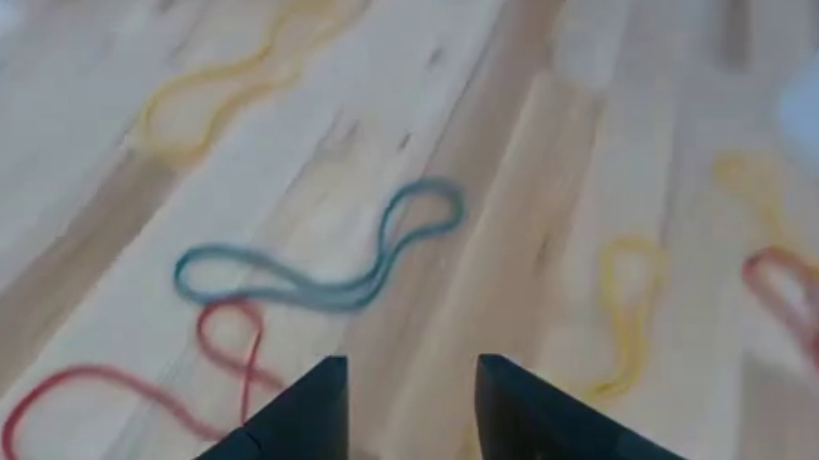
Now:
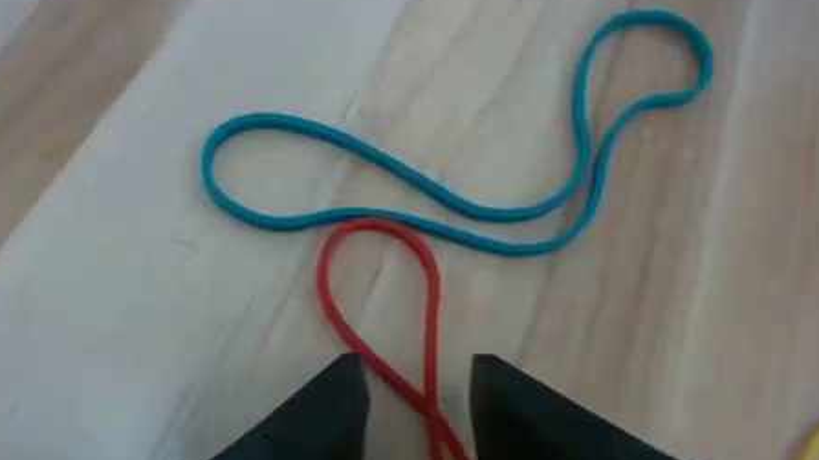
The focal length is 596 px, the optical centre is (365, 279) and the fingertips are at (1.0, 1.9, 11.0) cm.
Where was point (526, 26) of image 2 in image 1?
[359, 191]
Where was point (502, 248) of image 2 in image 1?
[328, 307]
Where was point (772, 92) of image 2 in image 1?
[499, 224]
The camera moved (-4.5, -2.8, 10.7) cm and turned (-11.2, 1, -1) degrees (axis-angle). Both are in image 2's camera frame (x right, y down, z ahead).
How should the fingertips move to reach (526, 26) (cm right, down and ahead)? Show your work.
Match in image 1: (359, 191)
Lens distortion: small
Without the rotation = (359, 191) rotated by (11.2, -1, 1) degrees = (351, 67)
Shift in x = 351 - 526 = -175 px
Pixels from centre = 351 - 365 = -14 px
Depth = (focal length · move right - pixels from centre · move ahead) / shift = (596 · (-4.5) - (-14) · 10.7) / (-175) = (-2682 - (-149.8)) / (-175) = -2532.2 / (-175) = 14.5 cm
Right of the camera = (x - centre x) · depth / focal length = (526 - 365) · 14.5 / 596 = 3.9 cm
Down from the camera = (y - centre y) · depth / focal length = (26 - 279) · 14.5 / 596 = -6.2 cm
From the fingertips = (right, down, depth) - fingertips = (3.9, -6.2, 14.5) - (1.0, 1.9, 11.0) = (2.9, -8.1, 3.5) cm
If I closed now, would that point be between the fingertips? no
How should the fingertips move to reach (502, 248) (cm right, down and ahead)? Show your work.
Match in image 1: (328, 307)
Lens distortion: small
Without the rotation = (328, 307) rotated by (11.2, -1, 1) degrees = (318, 189)
Shift in x = 318 - 502 = -184 px
Pixels from centre = 318 - 365 = -47 px
Depth = (focal length · move right - pixels from centre · move ahead) / shift = (596 · (-4.5) - (-47) · 10.7) / (-184) = (-2682 - (-502.9)) / (-184) = -2179.1 / (-184) = 11.8 cm
Right of the camera = (x - centre x) · depth / focal length = (502 - 365) · 11.8 / 596 = 2.7 cm
Down from the camera = (y - centre y) · depth / focal length = (248 - 279) · 11.8 / 596 = -0.6 cm
From the fingertips = (right, down, depth) - fingertips = (2.7, -0.6, 11.8) - (1.0, 1.9, 11.0) = (1.7, -2.5, 0.8) cm
If I closed now, would that point be between the fingertips? no
